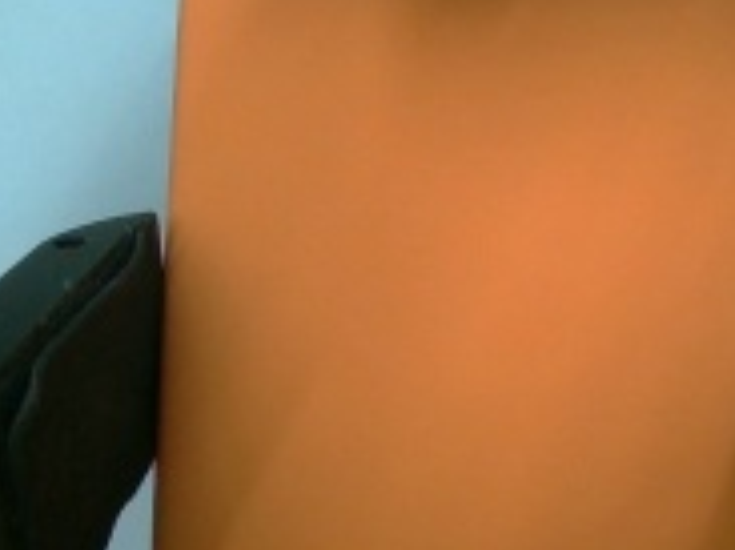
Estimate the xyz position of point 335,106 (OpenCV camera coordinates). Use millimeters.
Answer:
(-3, -18, 95)

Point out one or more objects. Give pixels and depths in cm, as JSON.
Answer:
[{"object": "orange phone case", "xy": [504, 311], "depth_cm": 8.5}]

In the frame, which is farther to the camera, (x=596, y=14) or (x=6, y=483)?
(x=596, y=14)

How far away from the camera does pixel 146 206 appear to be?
21.0 centimetres

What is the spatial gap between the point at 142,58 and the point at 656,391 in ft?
0.57

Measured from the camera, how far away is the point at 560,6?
9.7 cm

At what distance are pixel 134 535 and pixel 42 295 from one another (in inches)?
4.84

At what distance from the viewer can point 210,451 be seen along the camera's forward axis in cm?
8.3

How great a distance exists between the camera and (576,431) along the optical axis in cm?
8.1

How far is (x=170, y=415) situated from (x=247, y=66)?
0.04m

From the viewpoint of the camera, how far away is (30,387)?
2.79 inches

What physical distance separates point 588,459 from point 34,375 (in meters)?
0.05

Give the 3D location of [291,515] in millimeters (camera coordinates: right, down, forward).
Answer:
(-7, 22, 81)

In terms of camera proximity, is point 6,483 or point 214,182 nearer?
point 6,483

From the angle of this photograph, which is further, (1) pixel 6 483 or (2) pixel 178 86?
(2) pixel 178 86

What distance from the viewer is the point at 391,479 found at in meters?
0.08

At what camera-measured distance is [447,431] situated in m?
0.08

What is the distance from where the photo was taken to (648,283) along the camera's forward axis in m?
0.09
